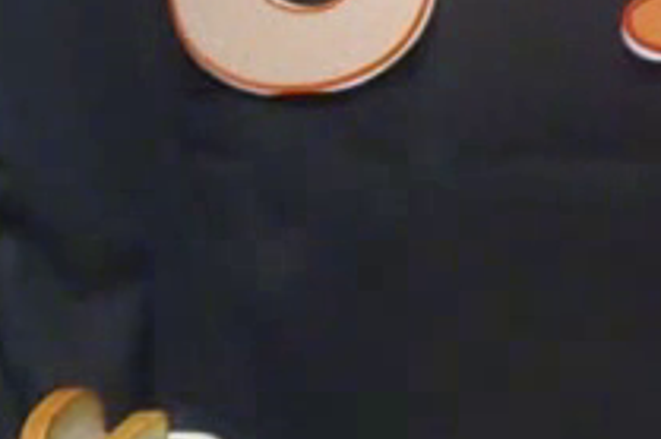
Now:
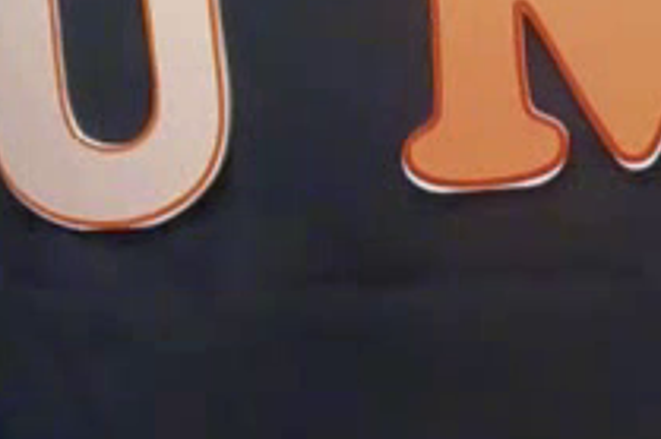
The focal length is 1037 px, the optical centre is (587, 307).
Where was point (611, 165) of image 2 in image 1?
out of view
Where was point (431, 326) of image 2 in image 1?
[640, 208]
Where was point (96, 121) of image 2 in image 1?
out of view
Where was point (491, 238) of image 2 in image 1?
out of view
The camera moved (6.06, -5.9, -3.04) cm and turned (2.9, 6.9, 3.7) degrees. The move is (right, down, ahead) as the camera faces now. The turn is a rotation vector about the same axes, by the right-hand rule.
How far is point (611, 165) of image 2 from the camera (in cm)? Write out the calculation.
In image 1: out of view, so can't triangulate
Depth ≈ 71.0 cm
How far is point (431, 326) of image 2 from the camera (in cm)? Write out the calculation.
In image 1: (640, 208)
Lens distortion: too large to triangulate
Depth ≈ 75.8 cm
